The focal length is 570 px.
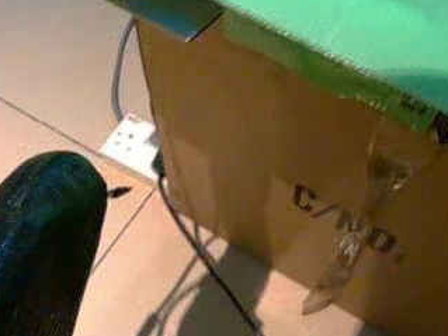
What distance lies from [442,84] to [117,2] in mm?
192

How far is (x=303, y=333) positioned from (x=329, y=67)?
52.7 centimetres

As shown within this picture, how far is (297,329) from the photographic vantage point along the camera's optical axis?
0.75m

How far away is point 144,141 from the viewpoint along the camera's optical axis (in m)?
0.86

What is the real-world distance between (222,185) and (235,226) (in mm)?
109

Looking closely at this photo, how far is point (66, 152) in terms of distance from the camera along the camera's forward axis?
3.87 inches

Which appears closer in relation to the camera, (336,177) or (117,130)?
(336,177)

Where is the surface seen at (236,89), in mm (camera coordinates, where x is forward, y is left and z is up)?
(463, -11, 65)

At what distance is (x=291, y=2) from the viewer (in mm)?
262

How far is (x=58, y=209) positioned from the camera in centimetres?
8.0

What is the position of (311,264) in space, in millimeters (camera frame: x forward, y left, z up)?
(699, -108, -118)

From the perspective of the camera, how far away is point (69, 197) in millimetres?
85

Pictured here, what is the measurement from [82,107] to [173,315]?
0.36 metres

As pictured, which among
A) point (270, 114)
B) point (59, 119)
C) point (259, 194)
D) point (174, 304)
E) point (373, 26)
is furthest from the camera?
point (59, 119)

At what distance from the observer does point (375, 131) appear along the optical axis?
1.305 feet

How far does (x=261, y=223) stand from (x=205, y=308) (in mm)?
167

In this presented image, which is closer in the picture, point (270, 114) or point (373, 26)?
point (373, 26)

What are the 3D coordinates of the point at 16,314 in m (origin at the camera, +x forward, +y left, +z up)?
(0.067, 0.024, -0.017)

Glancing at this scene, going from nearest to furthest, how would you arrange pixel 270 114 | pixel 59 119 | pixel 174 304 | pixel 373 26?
pixel 373 26 → pixel 270 114 → pixel 174 304 → pixel 59 119

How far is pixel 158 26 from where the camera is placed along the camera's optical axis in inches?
12.75

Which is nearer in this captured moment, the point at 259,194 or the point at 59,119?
the point at 259,194

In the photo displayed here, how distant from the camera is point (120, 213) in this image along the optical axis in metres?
0.83
